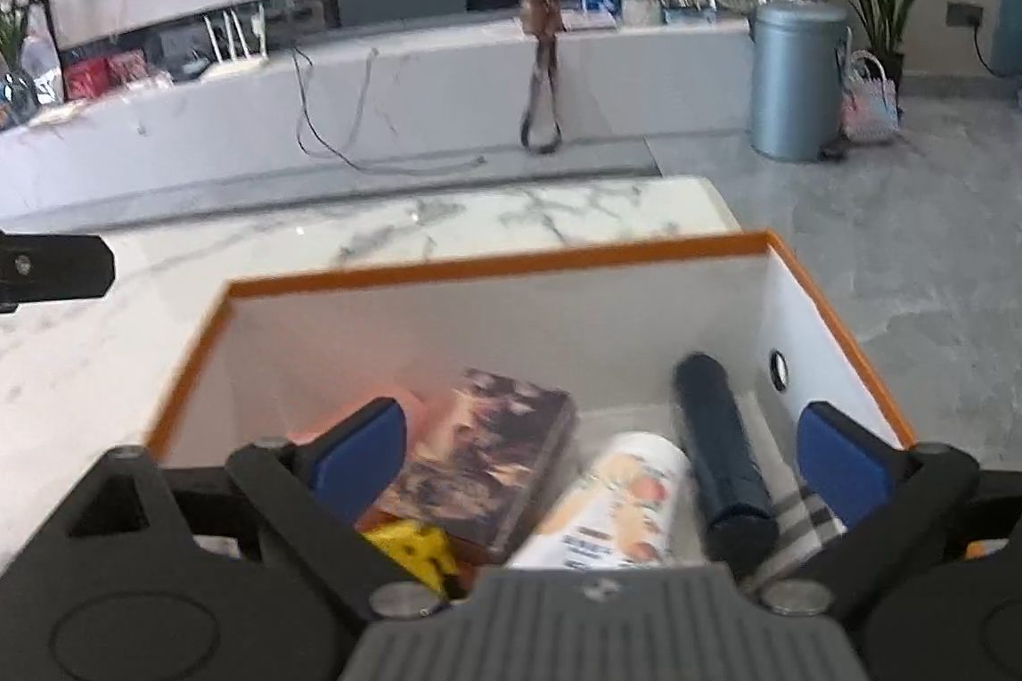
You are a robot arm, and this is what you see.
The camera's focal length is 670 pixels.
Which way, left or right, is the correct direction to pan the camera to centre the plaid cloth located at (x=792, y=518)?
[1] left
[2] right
2
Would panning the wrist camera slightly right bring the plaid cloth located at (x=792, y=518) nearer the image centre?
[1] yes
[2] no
1
